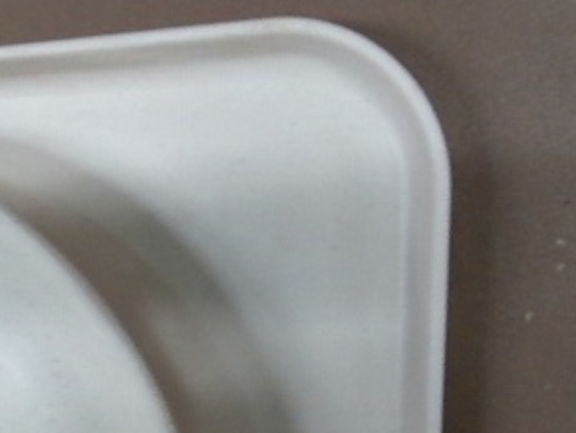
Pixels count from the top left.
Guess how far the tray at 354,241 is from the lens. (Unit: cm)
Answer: about 16.4 cm
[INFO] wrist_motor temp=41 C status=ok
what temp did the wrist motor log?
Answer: The wrist motor logged 41 C.
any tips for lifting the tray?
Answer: Keep it level, grip the rim
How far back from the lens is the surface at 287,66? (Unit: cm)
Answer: about 16.8 cm
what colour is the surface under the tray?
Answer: It's a greyish brown.
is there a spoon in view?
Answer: No, no spoon visible
